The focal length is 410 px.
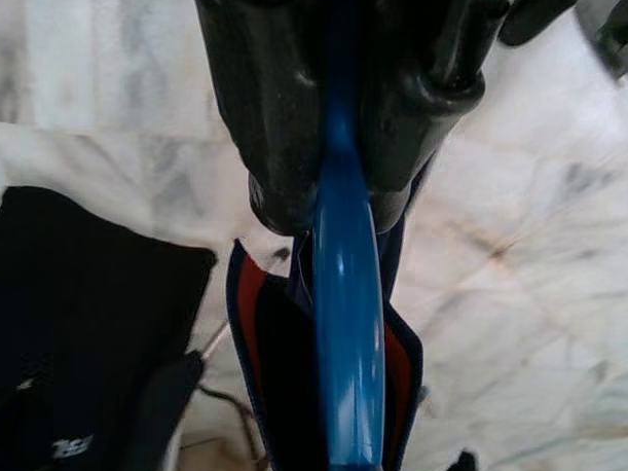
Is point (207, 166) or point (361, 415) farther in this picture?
point (207, 166)

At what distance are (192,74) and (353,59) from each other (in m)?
0.80

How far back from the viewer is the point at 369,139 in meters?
0.07

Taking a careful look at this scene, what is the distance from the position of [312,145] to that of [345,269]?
0.02 meters

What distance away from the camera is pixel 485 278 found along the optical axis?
3.383 ft

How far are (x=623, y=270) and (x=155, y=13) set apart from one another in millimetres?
1198

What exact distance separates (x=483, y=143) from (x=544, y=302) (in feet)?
1.73

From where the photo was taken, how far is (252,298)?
96mm

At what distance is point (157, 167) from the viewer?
89.7 cm

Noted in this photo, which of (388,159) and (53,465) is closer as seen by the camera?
(388,159)

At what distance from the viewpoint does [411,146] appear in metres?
0.07

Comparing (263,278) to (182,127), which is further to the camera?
(182,127)

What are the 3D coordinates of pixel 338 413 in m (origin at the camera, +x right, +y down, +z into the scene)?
(0.004, 0.030, 0.068)

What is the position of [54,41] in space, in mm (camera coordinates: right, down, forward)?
(-480, -359, 763)

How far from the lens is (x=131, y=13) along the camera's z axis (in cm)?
72.5

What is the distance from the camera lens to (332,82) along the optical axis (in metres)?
0.06

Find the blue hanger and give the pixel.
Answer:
[347,329]

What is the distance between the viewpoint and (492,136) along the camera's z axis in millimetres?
813
